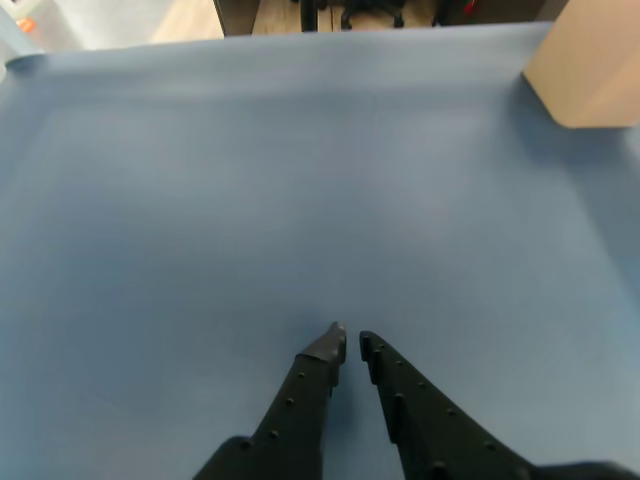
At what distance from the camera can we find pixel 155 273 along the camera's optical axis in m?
0.161

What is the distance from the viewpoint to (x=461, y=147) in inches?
7.42

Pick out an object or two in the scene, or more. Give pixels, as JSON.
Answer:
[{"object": "container", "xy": [590, 70]}]

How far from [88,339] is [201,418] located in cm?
8.5

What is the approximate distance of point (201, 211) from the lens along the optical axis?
17.6cm

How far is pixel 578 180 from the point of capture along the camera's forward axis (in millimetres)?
176

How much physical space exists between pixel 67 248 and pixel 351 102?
23.9cm

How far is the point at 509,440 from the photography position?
0.125 meters

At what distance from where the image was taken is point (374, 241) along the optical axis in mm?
164

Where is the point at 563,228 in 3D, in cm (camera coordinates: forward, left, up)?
(16.3, -16.9, 0.8)

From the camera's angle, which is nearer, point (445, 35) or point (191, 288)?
point (191, 288)

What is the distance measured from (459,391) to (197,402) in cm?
14.2

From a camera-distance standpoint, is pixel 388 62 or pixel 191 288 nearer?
pixel 191 288

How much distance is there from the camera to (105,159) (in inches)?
7.66

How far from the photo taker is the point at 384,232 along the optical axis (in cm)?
16.6

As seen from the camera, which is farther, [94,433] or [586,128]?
[586,128]

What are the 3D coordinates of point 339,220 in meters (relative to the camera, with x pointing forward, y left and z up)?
(0.170, -0.019, 0.013)

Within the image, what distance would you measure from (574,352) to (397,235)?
11.8 centimetres
